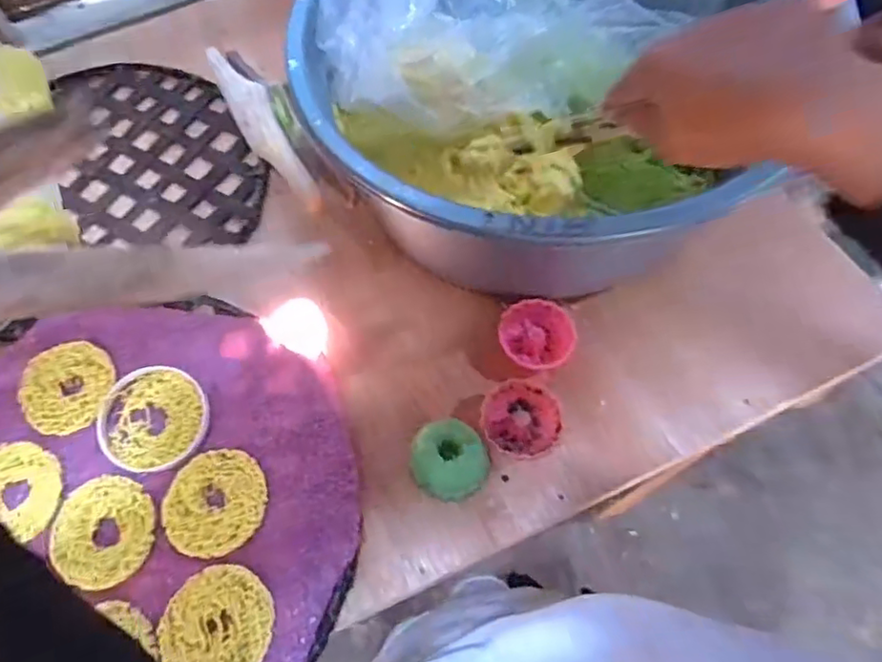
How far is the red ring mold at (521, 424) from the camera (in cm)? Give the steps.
Edges: (479, 419), (562, 419)
Real size ≈ 6.7 cm
Size in the image = 562 - 479 = 83 px
Focal length ≈ 600 px
Depth = focal length * real size / size in the image = 600 * 6.7 / 83 = 48.4 cm
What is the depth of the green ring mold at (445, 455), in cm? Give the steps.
Edges: (451, 418), (451, 502)
Real size ≈ 6.5 cm
Size in the image = 502 - 418 = 84 px
Depth = focal length * real size / size in the image = 600 * 6.5 / 84 = 46.4 cm
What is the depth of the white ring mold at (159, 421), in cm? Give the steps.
Edges: (96, 421), (209, 421)
Real size ≈ 9.3 cm
Size in the image = 209 - 96 = 113 px
Depth = focal length * real size / size in the image = 600 * 9.3 / 113 = 49.4 cm
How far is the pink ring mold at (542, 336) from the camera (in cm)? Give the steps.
Edges: (497, 336), (577, 336)
Real size ≈ 6.9 cm
Size in the image = 577 - 497 = 80 px
Depth = focal length * real size / size in the image = 600 * 6.9 / 80 = 51.8 cm
